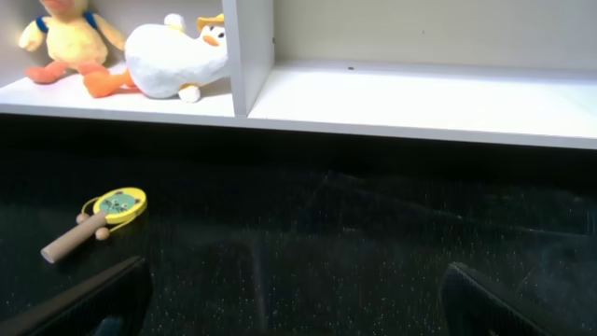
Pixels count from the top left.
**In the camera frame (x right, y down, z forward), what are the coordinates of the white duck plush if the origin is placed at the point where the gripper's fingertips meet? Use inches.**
-4.9, -5.5, 8.2

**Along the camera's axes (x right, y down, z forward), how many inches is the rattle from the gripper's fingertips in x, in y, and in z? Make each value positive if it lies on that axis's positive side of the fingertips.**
-7.2, 0.2, 8.6

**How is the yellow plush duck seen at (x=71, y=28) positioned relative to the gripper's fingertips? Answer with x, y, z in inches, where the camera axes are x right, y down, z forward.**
-11.0, -8.1, 10.8

